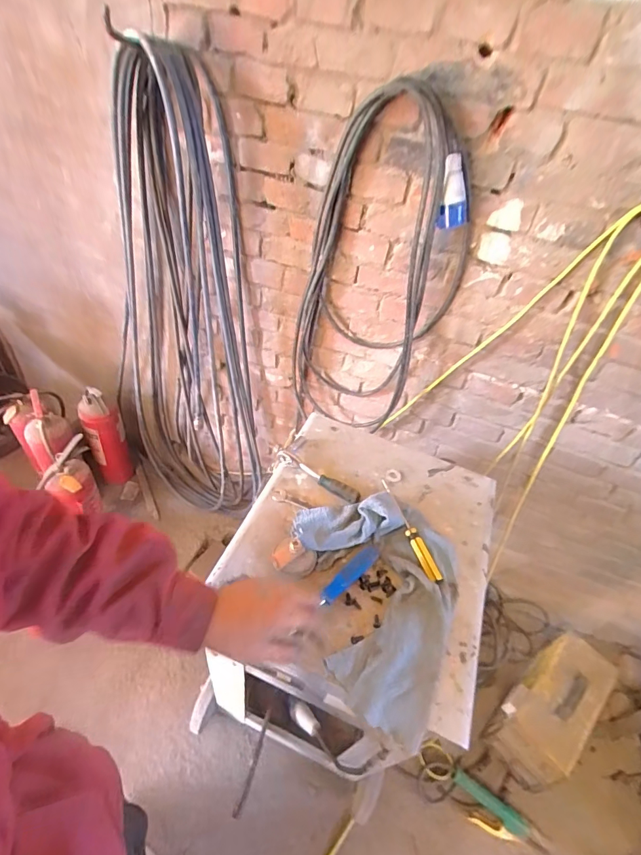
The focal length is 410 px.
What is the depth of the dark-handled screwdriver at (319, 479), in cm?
66.4
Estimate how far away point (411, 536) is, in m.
0.593
